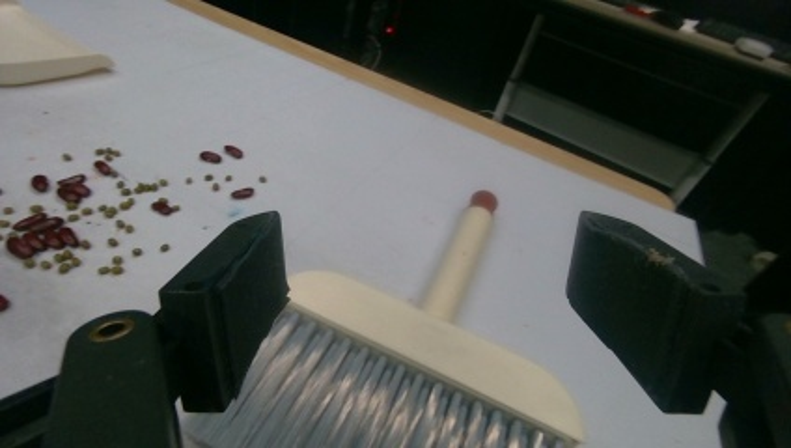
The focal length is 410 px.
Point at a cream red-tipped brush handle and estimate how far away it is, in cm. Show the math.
Location: (448, 284)
Opposite edges: (448, 247), (477, 260)
Apparent size = √((477 - 448)² + (260 - 247)²) = 32 px
True size ≈ 2.2 cm
Depth = focal length × true size / apparent size = 410 × 2.2 / 32 = 28.2 cm
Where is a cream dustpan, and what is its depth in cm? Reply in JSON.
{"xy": [62, 62], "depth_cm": 33.6}
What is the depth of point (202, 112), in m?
0.35
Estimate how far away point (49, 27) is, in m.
0.40
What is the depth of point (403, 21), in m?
1.88
